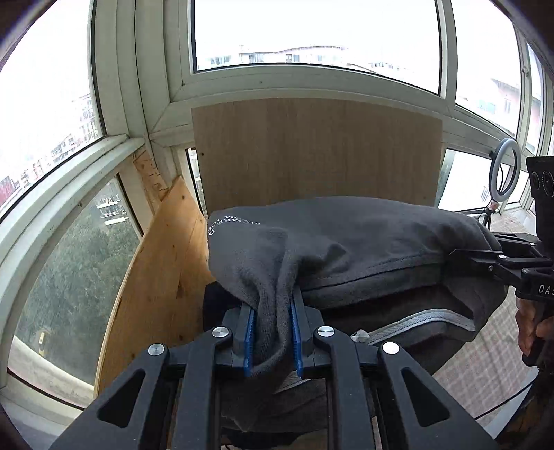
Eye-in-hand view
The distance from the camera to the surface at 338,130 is 0.339 m.
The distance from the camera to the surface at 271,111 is 0.315 m.
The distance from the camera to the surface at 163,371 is 0.052 m.
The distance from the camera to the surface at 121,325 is 0.164 m.
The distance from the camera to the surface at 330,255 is 0.124 m.
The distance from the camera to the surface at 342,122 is 0.331 m.
